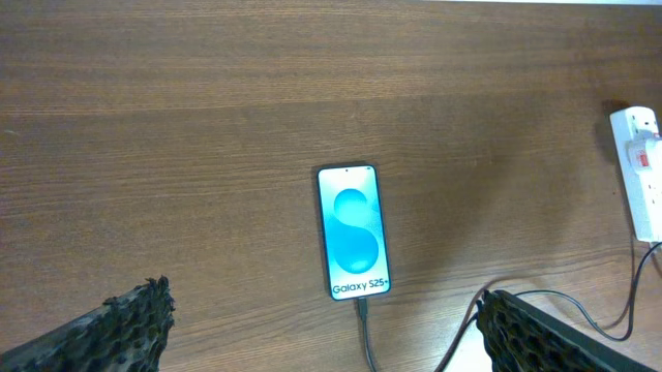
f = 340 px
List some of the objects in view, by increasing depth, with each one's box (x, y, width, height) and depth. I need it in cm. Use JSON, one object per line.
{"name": "smartphone", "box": [318, 165, 73, 136], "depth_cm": 41.1}
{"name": "white power strip", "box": [610, 106, 52, 136], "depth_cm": 51.2}

